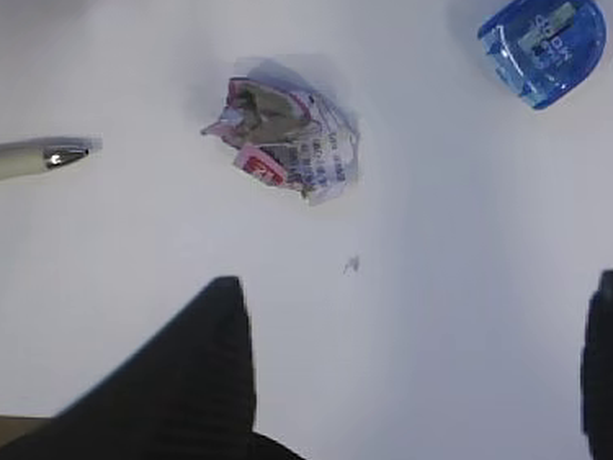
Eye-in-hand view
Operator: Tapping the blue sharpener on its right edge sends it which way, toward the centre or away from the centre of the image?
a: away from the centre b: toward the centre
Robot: b
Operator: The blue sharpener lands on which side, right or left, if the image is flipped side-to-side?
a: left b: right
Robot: a
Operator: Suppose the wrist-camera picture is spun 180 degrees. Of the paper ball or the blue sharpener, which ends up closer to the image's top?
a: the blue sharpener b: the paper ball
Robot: b
